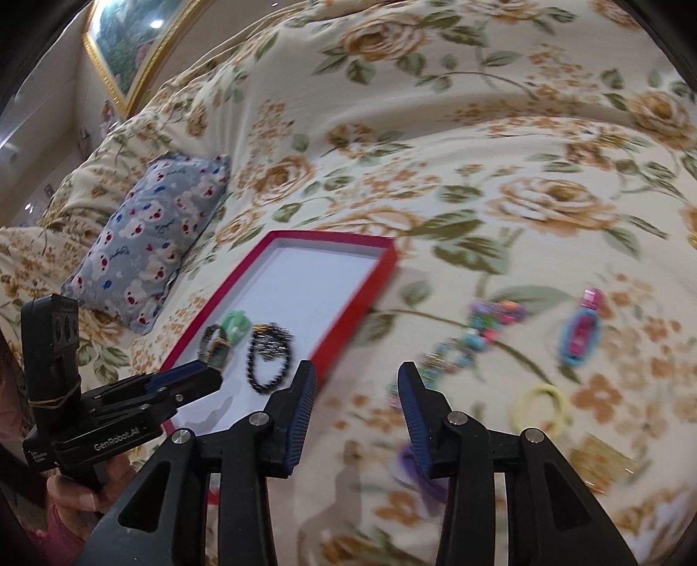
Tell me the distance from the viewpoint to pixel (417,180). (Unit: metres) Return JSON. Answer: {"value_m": 0.365}
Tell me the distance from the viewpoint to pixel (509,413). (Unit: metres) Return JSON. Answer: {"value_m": 0.137}
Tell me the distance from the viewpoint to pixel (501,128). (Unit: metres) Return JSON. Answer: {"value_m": 0.344}
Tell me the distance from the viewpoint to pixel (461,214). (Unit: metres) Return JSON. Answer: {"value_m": 0.282}
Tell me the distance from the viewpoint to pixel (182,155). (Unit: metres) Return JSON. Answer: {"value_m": 0.651}
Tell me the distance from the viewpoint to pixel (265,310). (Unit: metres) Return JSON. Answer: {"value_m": 0.305}
